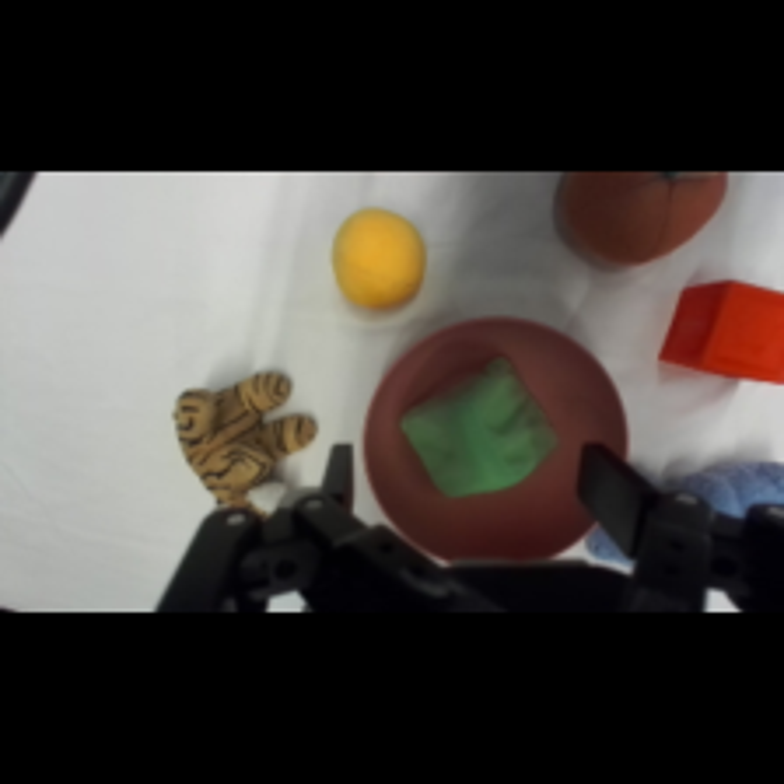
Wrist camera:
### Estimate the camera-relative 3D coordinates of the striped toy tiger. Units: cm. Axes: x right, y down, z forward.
(-12.0, 2.9, 32.3)

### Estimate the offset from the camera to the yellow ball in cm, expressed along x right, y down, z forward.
(-0.9, -8.8, 27.3)

